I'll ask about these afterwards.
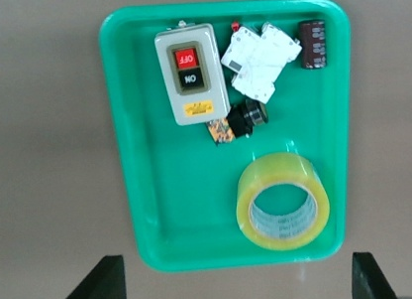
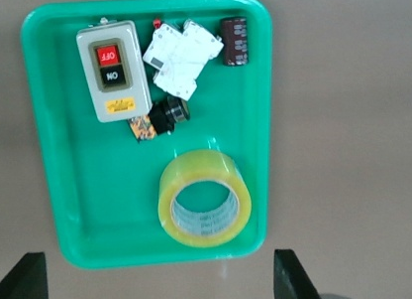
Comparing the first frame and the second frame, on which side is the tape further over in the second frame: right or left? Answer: left
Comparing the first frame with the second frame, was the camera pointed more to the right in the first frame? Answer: no
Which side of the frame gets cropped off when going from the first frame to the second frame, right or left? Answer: left
